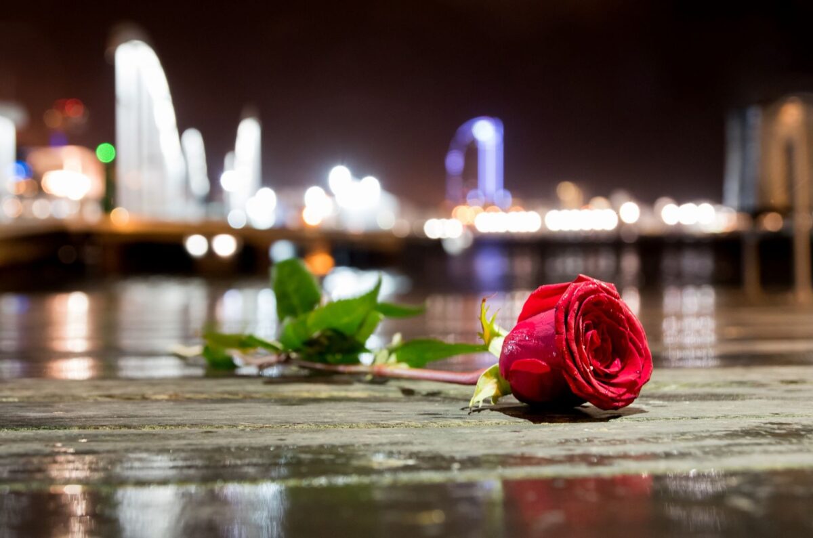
farther object (the red rose | the green leaf located at (430, 351)) - The green leaf
the red rose grasp width - 5.8 centimetres
